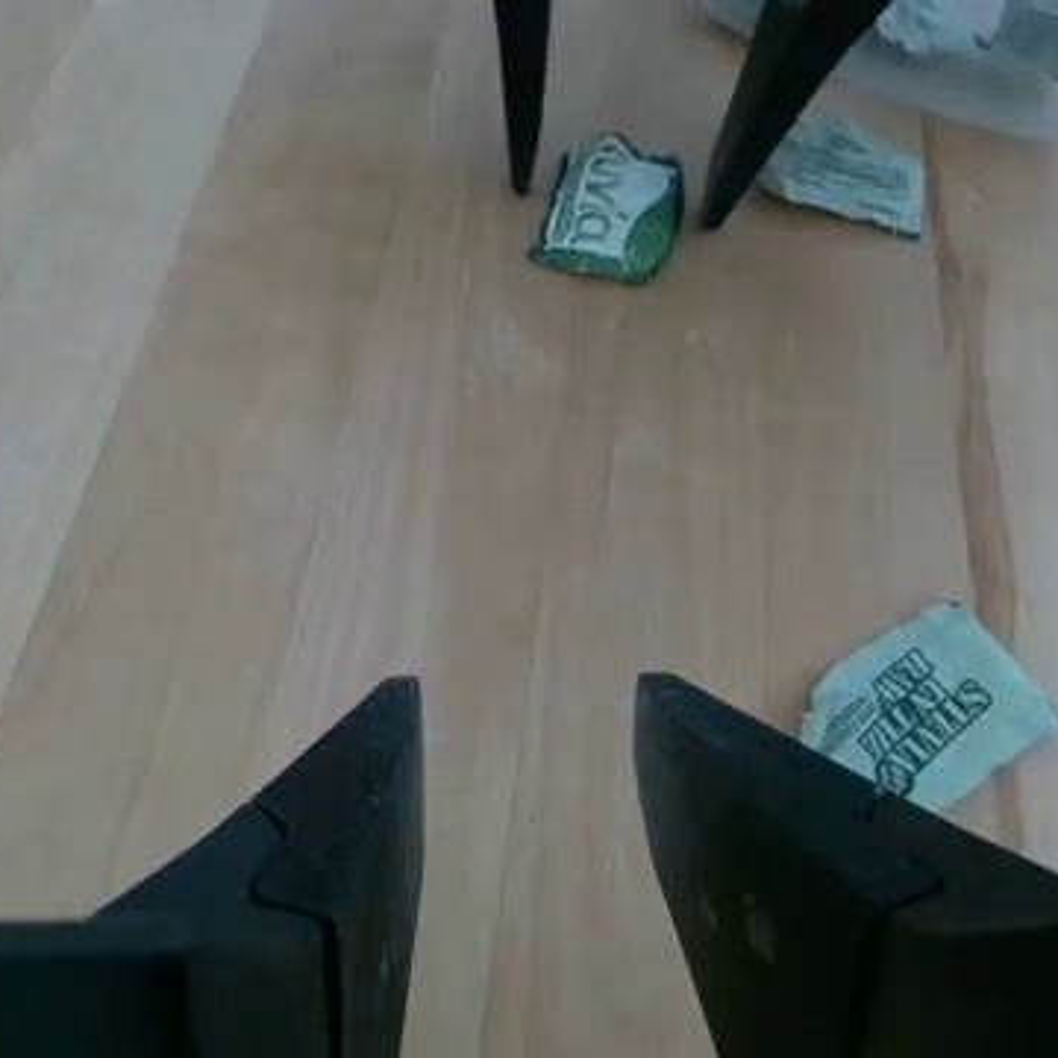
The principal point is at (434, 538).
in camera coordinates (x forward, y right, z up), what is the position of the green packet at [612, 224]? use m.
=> (0.227, 0.043, 0.075)
